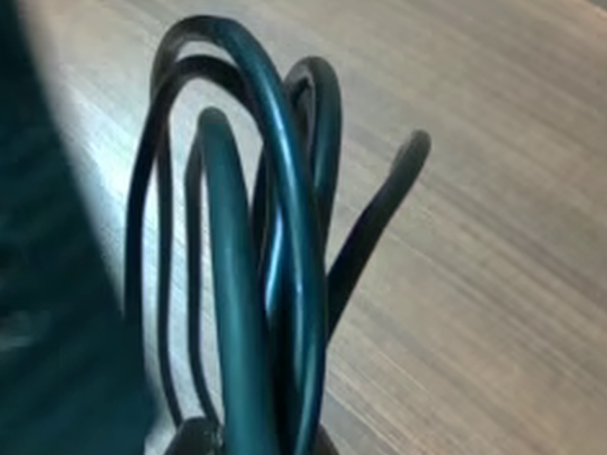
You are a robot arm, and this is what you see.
How far is the point at (32,109) from me, looking through this camera? Answer in centimetres. No need to be exact.
Answer:
9 cm.
How far is the point at (399,109) from me, looking through this camera? Answer in centimetres. No need to be exact.
Answer:
60 cm.
How far is the point at (442,319) from me, looking through this camera? Answer in centimetres. No need to be exact.
Answer:
51 cm.
How far is the point at (308,257) from me, looking through this camera? Answer in centimetres. No need to be exact.
Answer:
9 cm.
How far is the point at (355,316) from me, looking through this camera? Answer in centimetres. No need to be exact.
Answer:
51 cm.
How far is the point at (308,272) from me, looking through this camera? Answer in centimetres. No need to be exact.
Answer:
9 cm.
Estimate the distance from the camera to the point at (543,89). Answer in centimetres. No need to be exact.
Answer:
62 cm.
Can you estimate how far the point at (32,109) is from the point at (399,109)? Answer in centimetres. No need to be exact.
Answer:
53 cm.
